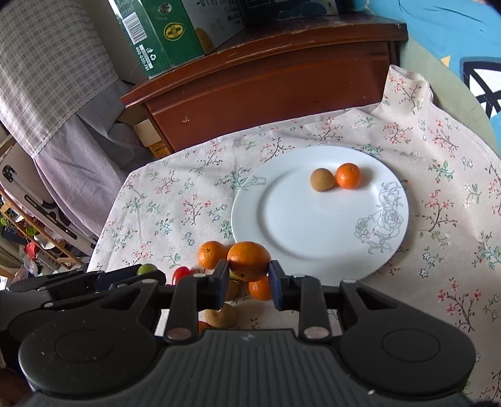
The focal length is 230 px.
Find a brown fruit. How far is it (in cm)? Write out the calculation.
Location: (321, 179)
Edge pixels: (315, 169), (327, 190)
Size in the image = sqrt((327 - 315)**2 + (190 - 169)**2) = 24 px
Actual size ~ 2.9 cm
Depth = focal length * actual size / size in the image = 230 * 2.9 / 24 = 27.8 cm
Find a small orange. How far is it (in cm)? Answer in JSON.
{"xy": [348, 175], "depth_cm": 24.9}
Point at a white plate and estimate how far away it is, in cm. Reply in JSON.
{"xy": [313, 225], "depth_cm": 24.8}
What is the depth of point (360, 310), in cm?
6.4
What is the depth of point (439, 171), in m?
0.226
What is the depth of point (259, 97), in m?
0.352
